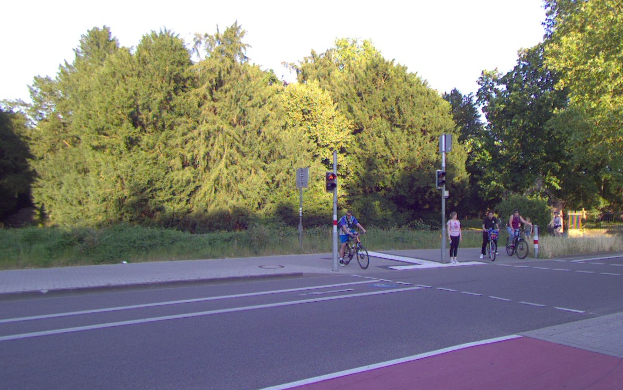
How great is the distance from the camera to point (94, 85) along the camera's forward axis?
36.0m

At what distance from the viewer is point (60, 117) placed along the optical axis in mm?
40026

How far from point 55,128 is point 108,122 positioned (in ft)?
49.4

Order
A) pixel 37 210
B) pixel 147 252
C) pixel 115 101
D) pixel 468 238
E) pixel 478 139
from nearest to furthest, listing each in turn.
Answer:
pixel 147 252 < pixel 468 238 < pixel 115 101 < pixel 478 139 < pixel 37 210

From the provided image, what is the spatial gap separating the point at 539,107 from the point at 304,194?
90.0 feet

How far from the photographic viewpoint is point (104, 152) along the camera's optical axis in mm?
31480

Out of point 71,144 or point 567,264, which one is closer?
point 567,264

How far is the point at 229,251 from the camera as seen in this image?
17.1m

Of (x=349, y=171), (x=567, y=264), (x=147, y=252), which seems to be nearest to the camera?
(x=567, y=264)

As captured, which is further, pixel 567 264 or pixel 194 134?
pixel 194 134

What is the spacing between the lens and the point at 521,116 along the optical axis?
1989 inches

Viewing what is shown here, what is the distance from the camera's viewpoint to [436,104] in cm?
4069

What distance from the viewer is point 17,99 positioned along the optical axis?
4275cm

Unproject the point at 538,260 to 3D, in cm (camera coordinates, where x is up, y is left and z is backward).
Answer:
(-213, -768, -1567)

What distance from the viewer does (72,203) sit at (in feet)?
118

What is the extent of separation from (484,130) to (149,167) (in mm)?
34950

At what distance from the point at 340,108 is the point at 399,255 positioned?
90.6 feet

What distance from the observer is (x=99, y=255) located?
14.8m

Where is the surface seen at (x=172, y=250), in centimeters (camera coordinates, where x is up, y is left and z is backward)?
(-187, 484, -1614)

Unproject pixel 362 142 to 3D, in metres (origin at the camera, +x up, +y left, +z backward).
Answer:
(4.37, -4.40, -40.30)

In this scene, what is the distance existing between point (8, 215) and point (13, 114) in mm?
23576

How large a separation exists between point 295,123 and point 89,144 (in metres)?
15.4

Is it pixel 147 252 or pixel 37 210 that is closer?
pixel 147 252
